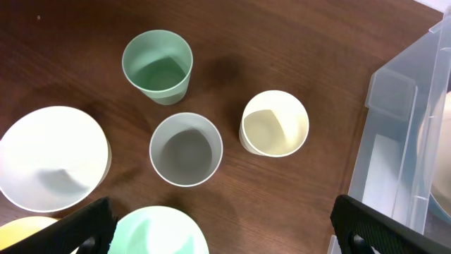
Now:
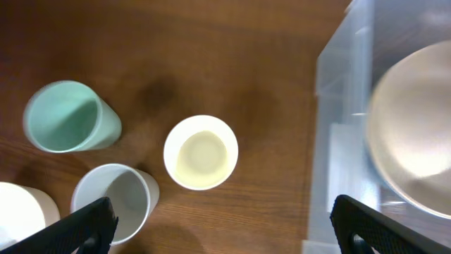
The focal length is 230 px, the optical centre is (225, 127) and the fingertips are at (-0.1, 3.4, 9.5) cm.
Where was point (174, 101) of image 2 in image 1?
[238, 80]
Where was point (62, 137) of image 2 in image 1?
[139, 82]
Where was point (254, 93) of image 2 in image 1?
[312, 90]
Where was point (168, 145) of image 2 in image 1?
[247, 111]
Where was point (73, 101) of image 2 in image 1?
[158, 52]
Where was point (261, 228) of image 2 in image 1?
[296, 215]
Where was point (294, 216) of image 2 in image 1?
[328, 211]
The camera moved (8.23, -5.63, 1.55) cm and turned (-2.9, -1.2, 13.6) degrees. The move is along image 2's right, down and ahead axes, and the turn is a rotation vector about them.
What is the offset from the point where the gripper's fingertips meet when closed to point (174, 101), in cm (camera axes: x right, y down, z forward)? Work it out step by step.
In image 1: (238, 80)
Lens distortion: small
Corrected for the turn = (238, 80) rotated by (2.9, 1.2, -13.6) degrees = (230, 65)
Disparity in x = 230 - 174 = 56 px
Pixels from centre = 230 - 225 = 5 px
Depth = (focal length * move right - pixels from centre * move ahead) / disparity = (230 * 8.23 - 5 * 1.55) / 56 = (1892.9 - 7.75) / 56 = 1885.15 / 56 = 33.7 cm
Right of the camera = (x - centre x) * depth / focal length = (174 - 225) * 33.7 / 230 = -7.5 cm
Down from the camera = (y - centre y) * depth / focal length = (101 - 127) * 33.7 / 230 = -3.8 cm
Offset = (right, down, depth) - fingertips = (-7.5, -3.8, 33.7) - (-0.1, 3.4, 9.5) = (-7.4, -7.2, 24.2) cm
Between the fingers? no
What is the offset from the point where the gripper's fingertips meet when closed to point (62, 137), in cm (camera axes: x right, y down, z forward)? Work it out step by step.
In image 1: (139, 82)
Lens distortion: small
Corrected for the turn = (139, 82) rotated by (2.9, 1.2, -13.6) degrees = (134, 91)
Disparity in x = 134 - 62 = 72 px
Pixels from centre = 134 - 225 = -91 px
Depth = (focal length * move right - pixels from centre * move ahead) / disparity = (230 * 8.23 - (-91) * 1.55) / 72 = (1892.9 - (-141.05)) / 72 = 2033.95 / 72 = 28.2 cm
Right of the camera ≈ -20.3 cm
Down from the camera ≈ 1.2 cm
Offset = (right, down, depth) - fingertips = (-20.3, 1.2, 28.2) - (-0.1, 3.4, 9.5) = (-20.2, -2.2, 18.7) cm
Between the fingers? no
